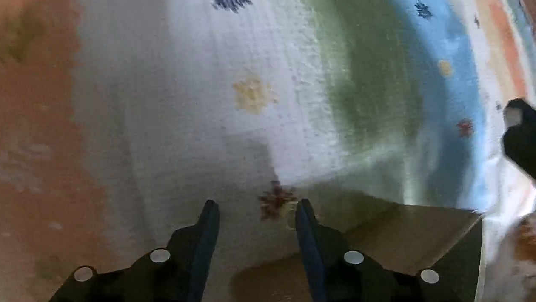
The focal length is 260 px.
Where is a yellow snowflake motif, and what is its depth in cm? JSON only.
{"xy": [254, 94], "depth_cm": 13.5}
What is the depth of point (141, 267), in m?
0.07
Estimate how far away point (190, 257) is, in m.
0.08
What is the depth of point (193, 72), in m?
0.12
